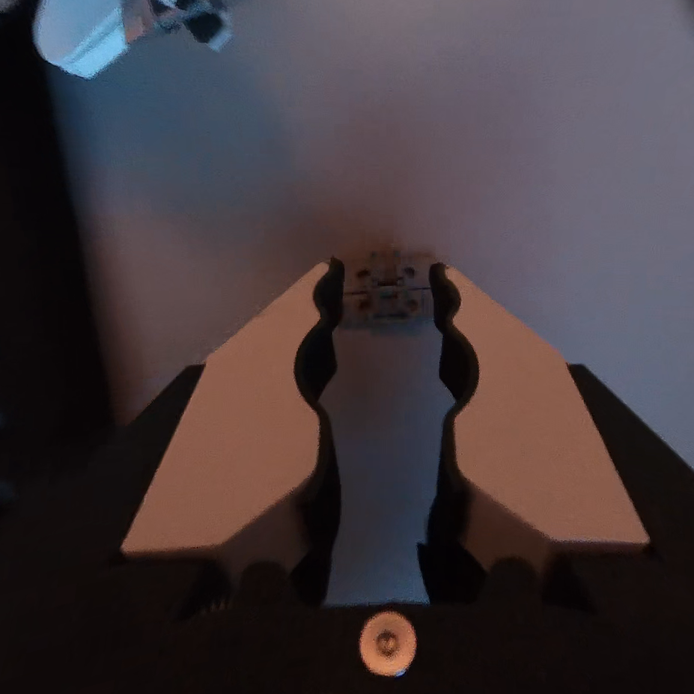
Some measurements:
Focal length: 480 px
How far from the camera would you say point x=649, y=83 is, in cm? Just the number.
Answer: 18.0
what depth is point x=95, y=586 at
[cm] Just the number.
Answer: 6.6
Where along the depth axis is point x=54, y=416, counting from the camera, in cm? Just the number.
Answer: 16.0
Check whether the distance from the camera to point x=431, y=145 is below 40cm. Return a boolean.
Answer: True
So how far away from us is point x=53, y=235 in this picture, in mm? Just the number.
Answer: 177
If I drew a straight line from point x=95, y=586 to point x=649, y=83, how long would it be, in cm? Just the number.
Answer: 24.0
